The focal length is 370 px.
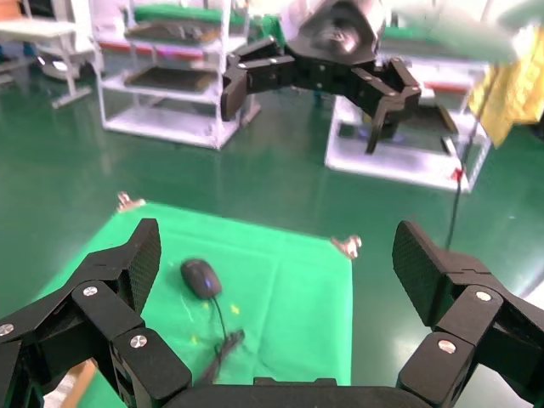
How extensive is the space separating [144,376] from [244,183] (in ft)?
6.818

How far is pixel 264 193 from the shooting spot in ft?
6.828

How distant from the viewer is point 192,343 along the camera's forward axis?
0.582 metres

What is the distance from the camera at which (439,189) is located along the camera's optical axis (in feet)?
7.494

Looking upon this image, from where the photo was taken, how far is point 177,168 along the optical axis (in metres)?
2.202

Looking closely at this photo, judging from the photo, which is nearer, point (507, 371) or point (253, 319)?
point (507, 371)

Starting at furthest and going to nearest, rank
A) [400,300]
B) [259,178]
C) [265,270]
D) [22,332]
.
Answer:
[259,178] → [400,300] → [265,270] → [22,332]

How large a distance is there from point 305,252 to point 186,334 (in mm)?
294

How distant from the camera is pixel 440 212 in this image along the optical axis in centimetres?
208.8

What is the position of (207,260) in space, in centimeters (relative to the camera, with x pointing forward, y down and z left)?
(72.5, 11.2, 12.7)

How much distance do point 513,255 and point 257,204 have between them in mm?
1265

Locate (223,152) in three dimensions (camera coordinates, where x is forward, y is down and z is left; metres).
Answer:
(2.396, -0.333, 0.319)

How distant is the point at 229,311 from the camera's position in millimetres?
637

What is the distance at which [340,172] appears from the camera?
91.88 inches

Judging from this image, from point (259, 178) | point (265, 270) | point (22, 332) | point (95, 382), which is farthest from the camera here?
point (259, 178)

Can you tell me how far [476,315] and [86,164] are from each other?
93.90 inches

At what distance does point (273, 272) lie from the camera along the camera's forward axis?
0.718 m

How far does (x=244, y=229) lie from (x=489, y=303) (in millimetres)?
713

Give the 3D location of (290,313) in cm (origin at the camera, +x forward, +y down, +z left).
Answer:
(64.9, 19.2, -3.1)

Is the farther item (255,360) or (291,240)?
(291,240)

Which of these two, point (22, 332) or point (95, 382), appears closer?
point (22, 332)

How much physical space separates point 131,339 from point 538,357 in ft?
0.337

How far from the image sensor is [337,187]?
2194mm
